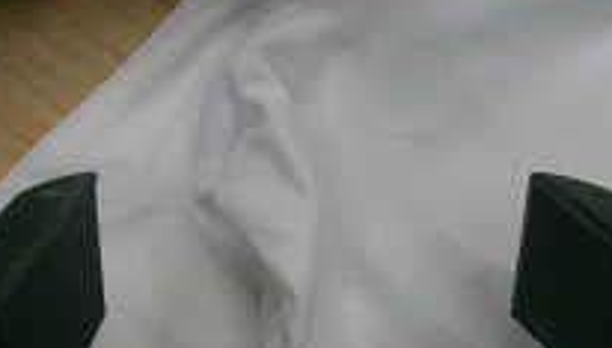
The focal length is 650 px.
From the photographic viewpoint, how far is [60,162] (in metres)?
0.136

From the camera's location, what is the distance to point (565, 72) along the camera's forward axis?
14.3 cm

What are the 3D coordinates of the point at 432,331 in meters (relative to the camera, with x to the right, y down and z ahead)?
(0.022, 0.027, 0.115)

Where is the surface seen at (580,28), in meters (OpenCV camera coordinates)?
(0.061, -0.033, 0.149)

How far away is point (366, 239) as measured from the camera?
124 millimetres

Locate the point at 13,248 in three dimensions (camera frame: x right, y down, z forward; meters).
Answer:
(-0.033, 0.008, 0.071)

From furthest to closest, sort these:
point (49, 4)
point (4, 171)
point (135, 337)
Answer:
point (49, 4) → point (4, 171) → point (135, 337)

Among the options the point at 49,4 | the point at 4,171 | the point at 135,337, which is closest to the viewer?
the point at 135,337

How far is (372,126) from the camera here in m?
0.137

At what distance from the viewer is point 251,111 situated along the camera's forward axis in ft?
0.430

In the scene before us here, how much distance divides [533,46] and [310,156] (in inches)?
2.23

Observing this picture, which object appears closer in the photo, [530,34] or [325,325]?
[325,325]

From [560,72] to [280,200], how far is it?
2.68 inches

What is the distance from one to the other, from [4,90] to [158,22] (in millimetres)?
40

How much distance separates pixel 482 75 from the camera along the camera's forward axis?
0.143 metres

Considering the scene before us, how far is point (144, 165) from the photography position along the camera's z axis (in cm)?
13.5

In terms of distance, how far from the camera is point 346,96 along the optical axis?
5.57 inches

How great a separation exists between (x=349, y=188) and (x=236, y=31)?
0.051 meters

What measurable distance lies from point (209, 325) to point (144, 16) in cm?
8.2

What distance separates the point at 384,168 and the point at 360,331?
34mm

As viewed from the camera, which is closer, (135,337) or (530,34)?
(135,337)

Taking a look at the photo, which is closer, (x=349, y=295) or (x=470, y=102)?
(x=349, y=295)

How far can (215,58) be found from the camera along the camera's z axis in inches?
5.88
